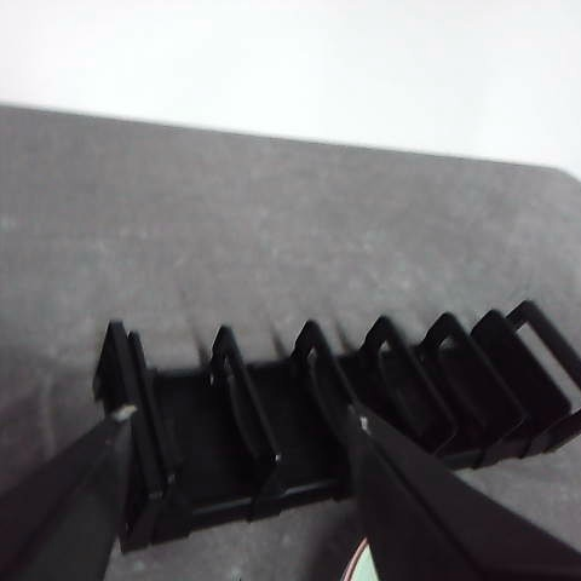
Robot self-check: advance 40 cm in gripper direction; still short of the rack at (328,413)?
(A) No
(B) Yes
A
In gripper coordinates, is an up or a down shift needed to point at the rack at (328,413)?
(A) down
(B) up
A
